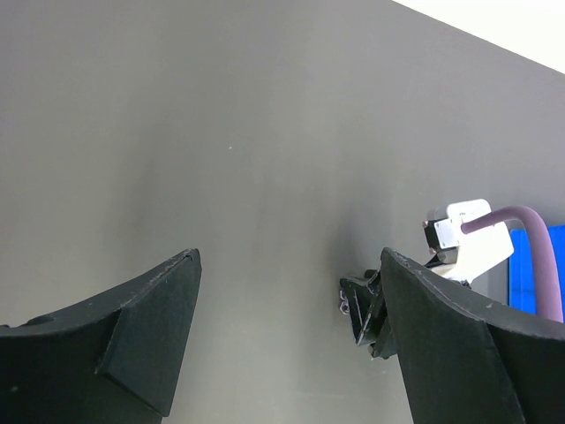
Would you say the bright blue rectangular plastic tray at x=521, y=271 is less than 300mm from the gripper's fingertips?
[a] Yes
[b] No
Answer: [b] No
